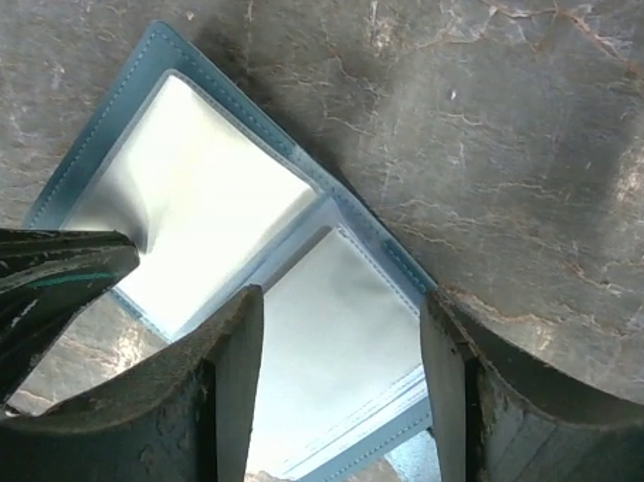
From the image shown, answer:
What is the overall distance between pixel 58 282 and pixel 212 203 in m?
0.054

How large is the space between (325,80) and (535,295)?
9.5 centimetres

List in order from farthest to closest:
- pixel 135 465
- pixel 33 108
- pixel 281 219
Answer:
1. pixel 33 108
2. pixel 281 219
3. pixel 135 465

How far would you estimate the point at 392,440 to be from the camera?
0.201 metres

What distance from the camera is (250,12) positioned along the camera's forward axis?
18.1 cm

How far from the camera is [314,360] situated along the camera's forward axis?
0.659ft

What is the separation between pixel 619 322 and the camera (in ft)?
0.531

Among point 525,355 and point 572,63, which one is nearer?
point 525,355

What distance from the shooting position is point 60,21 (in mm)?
213

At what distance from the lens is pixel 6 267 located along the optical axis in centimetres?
16.0

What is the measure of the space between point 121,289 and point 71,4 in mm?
110

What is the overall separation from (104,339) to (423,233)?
0.157m

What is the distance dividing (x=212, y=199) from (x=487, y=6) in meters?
0.107

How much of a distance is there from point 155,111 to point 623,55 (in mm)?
141

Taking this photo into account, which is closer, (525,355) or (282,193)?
(525,355)

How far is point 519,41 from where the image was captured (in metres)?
0.151

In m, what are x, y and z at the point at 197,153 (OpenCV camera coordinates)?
(-0.041, -0.029, 0.186)

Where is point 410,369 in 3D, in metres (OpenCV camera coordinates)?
(0.030, 0.044, 0.189)

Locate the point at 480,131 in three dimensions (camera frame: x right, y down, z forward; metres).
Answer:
(0.047, -0.033, 0.163)

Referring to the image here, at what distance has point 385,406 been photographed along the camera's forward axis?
19.7 cm

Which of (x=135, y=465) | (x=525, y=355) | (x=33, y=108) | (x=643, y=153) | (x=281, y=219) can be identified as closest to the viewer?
(x=135, y=465)

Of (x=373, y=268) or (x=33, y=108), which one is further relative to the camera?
(x=33, y=108)

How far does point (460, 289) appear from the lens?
0.588 ft
